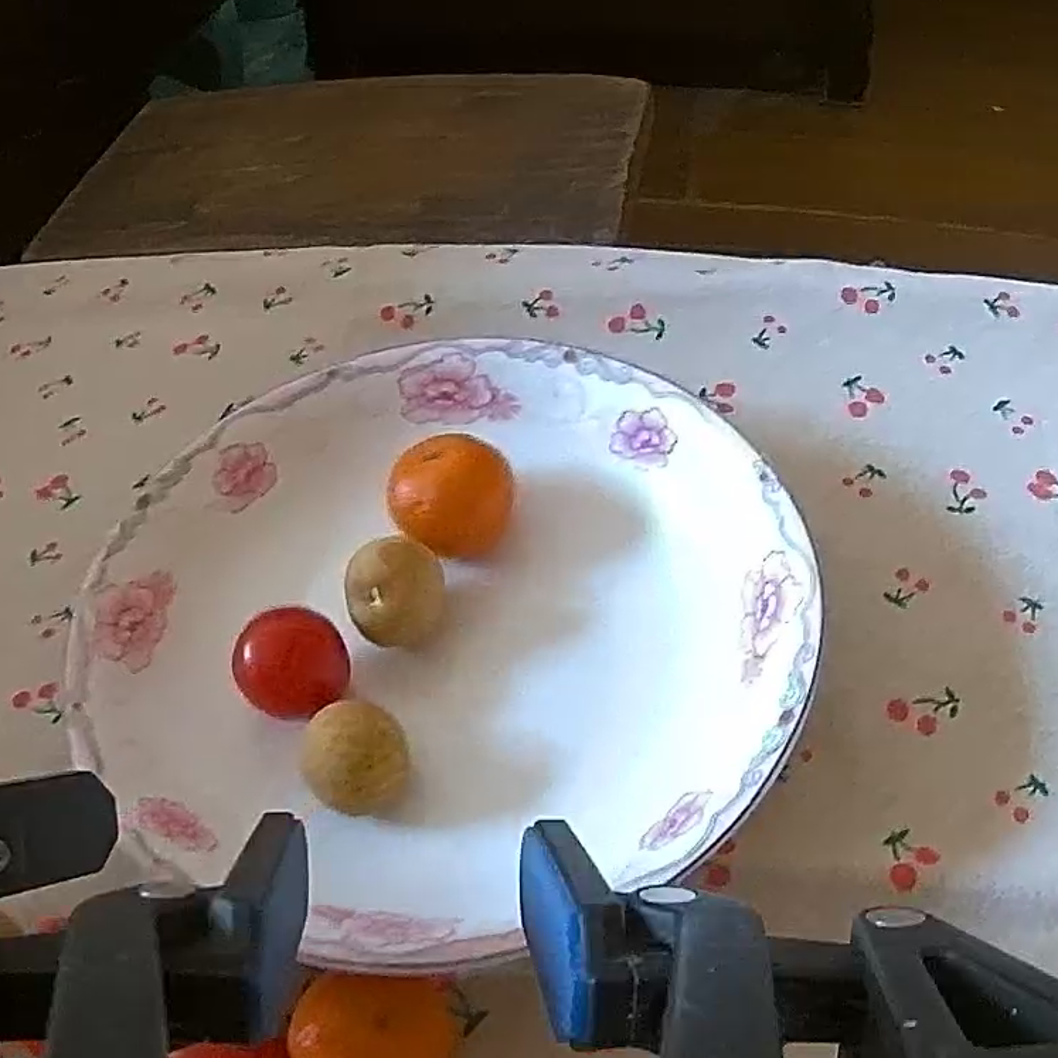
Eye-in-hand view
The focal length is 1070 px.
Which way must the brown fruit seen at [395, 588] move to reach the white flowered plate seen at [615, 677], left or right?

right

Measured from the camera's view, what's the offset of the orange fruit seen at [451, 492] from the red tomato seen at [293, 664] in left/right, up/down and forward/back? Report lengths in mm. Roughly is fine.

right by 38 millimetres, then up by 43 millimetres, then forward by 16 millimetres

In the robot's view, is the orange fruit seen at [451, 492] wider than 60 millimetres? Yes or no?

no

